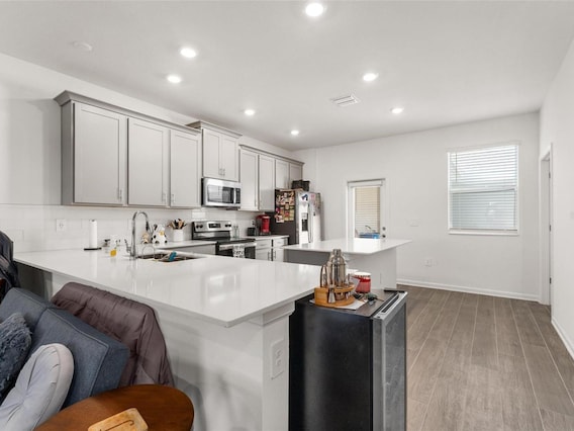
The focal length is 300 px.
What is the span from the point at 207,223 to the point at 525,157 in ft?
15.8

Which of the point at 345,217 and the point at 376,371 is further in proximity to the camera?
the point at 345,217

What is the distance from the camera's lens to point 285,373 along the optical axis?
121 centimetres

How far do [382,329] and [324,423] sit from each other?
1.52 feet

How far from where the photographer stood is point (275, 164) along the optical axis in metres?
5.84

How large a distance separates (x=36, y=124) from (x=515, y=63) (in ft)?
15.6

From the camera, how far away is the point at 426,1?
6.97 feet

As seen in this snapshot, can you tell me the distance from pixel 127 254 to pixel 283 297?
6.72 ft

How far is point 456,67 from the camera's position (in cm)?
304

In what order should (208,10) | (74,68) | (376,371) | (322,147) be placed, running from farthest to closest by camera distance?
(322,147)
(74,68)
(208,10)
(376,371)

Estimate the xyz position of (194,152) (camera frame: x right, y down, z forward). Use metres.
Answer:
(-1.28, -0.87, 4.14)

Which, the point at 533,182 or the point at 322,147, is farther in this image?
the point at 322,147

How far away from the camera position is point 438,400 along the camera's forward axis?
202 cm

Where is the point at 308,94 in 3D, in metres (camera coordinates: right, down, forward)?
(0.26, -1.48, 3.69)

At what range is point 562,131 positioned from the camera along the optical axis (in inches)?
119

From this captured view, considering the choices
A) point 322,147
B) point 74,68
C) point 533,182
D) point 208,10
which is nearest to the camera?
point 208,10

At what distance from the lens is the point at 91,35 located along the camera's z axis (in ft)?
8.08

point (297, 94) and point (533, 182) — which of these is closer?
point (297, 94)

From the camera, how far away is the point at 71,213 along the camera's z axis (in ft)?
10.5

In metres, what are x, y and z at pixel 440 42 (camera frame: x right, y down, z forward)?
(1.32, -1.48, 2.61)

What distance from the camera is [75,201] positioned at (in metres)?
2.92

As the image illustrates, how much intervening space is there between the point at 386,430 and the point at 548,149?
3999 mm

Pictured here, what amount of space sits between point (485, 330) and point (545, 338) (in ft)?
1.61
